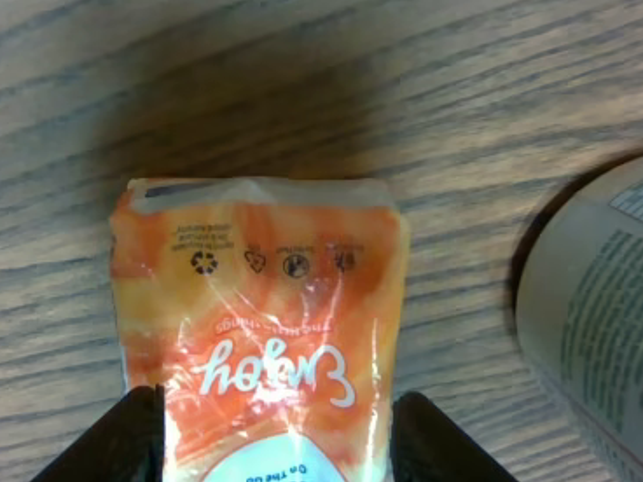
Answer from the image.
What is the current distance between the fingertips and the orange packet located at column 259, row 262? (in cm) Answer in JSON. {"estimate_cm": 2.9}
